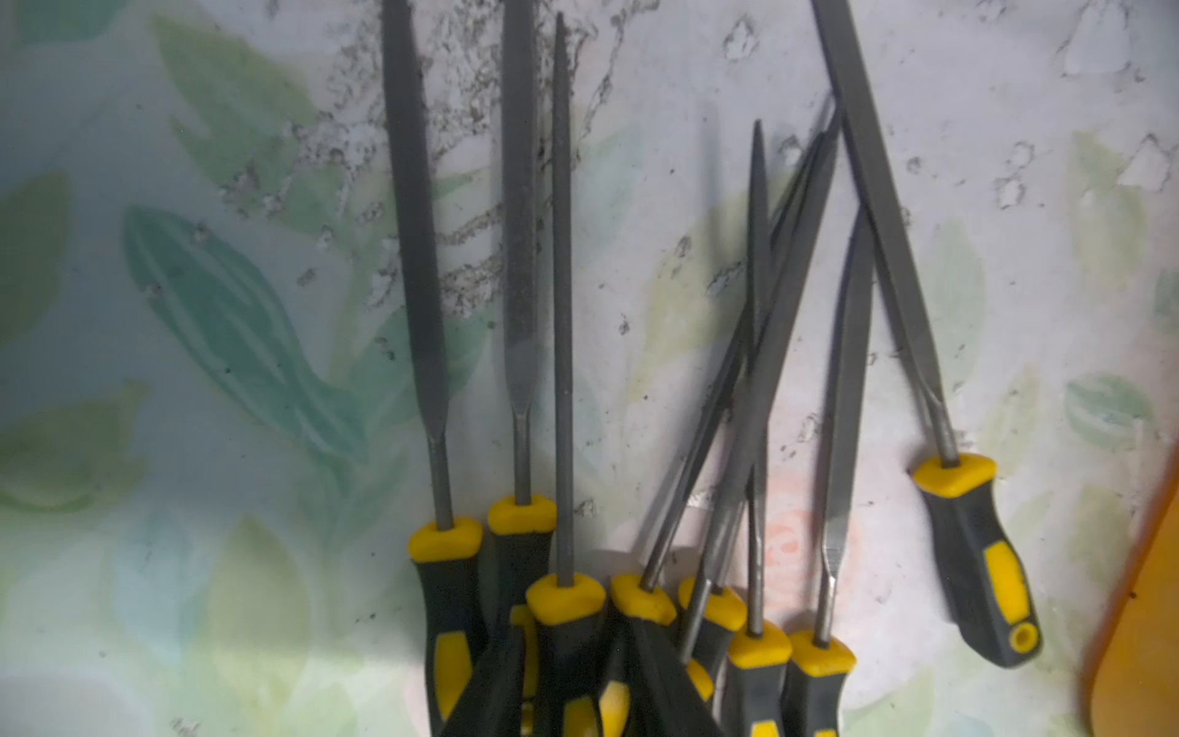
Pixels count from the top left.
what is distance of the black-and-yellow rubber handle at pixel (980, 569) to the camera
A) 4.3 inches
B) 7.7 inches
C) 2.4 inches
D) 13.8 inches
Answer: A
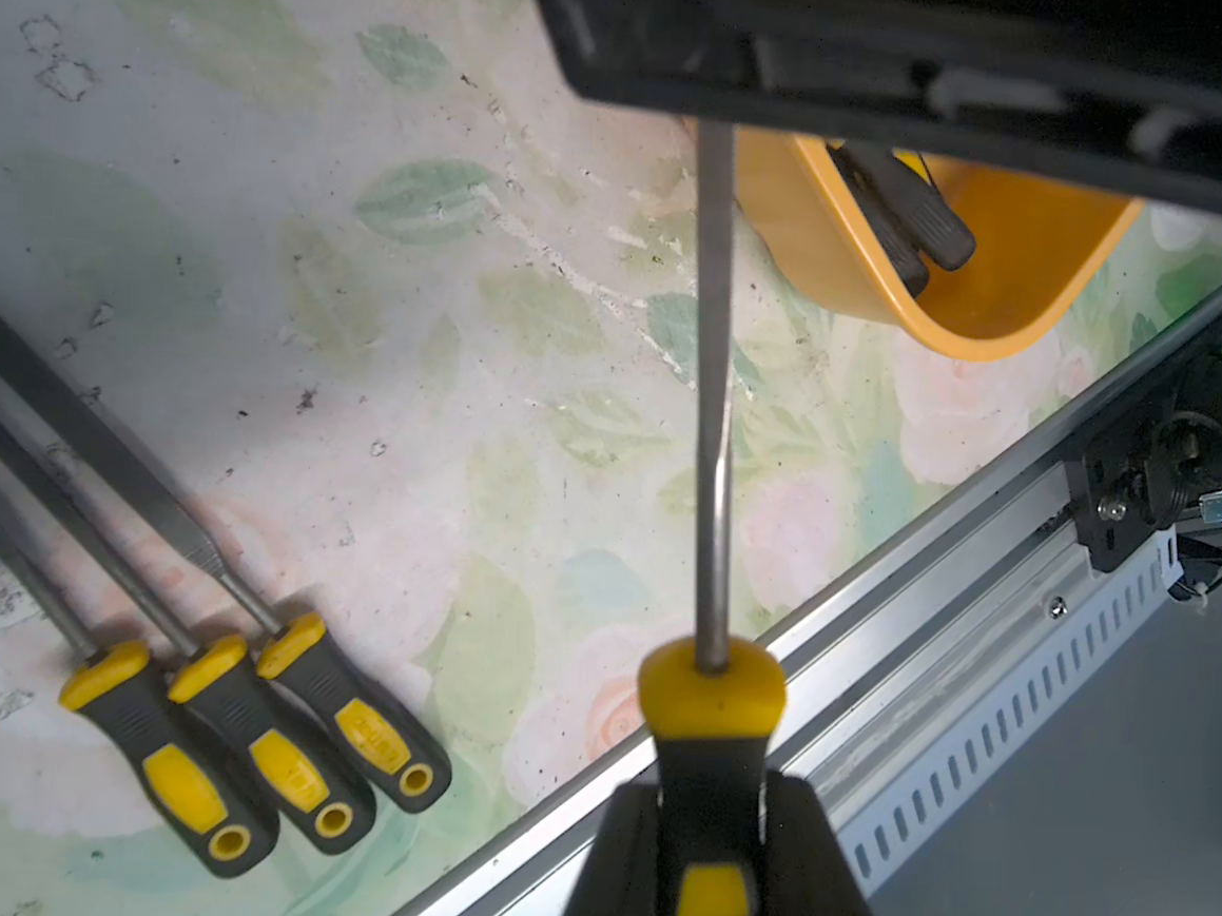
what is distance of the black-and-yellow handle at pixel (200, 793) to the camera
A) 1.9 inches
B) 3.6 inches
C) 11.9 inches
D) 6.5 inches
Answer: D
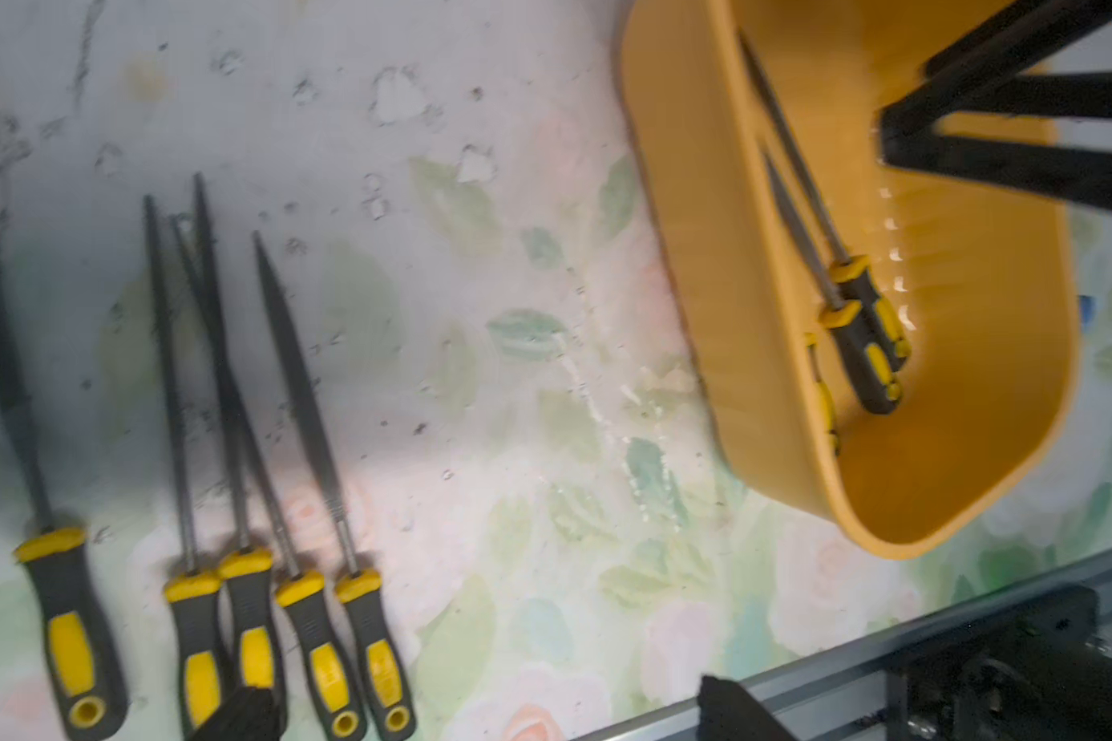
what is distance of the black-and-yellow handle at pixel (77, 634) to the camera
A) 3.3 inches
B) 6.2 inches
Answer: B
